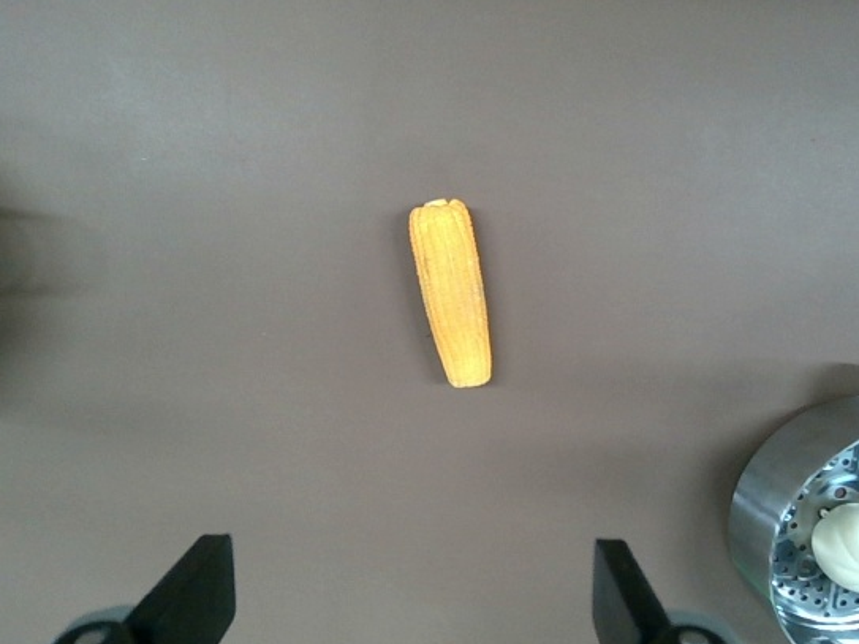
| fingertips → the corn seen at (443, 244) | 33.6 centimeters. |
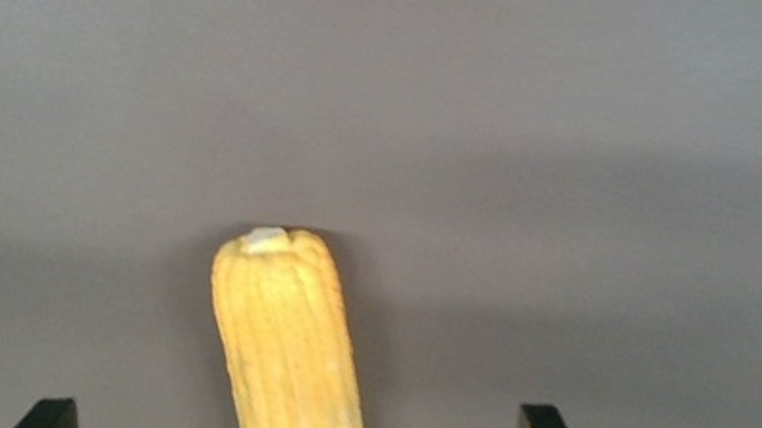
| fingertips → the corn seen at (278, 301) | 11.8 centimeters. |
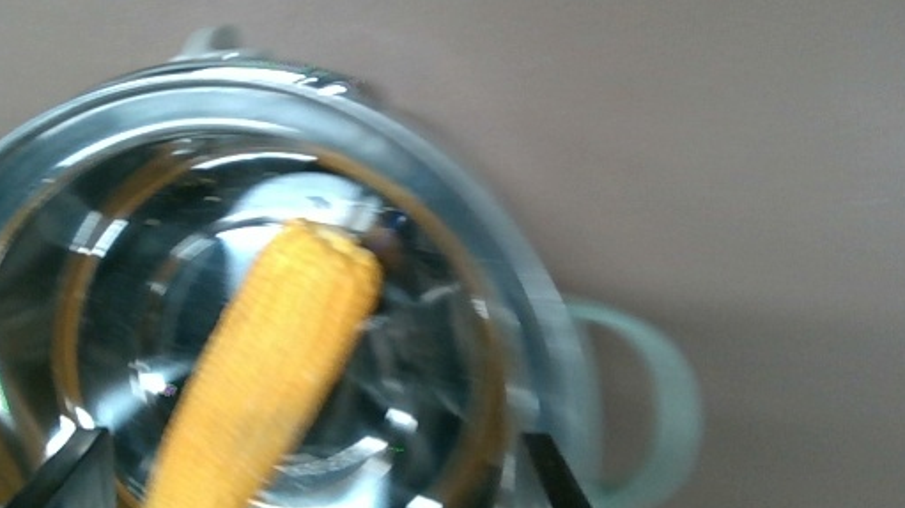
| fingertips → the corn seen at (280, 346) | 8.9 centimeters. |
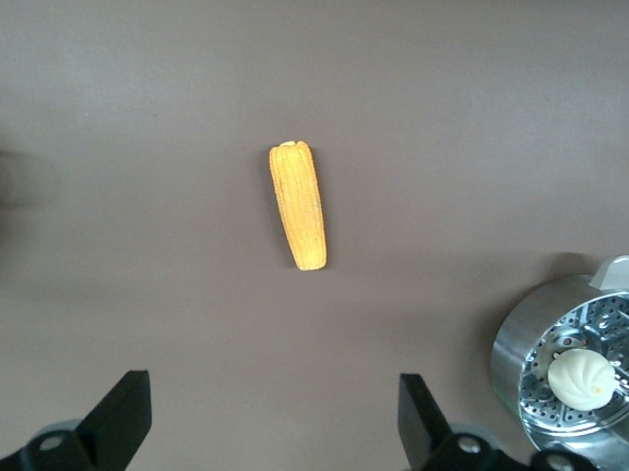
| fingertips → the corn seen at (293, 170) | 33.8 centimeters. |
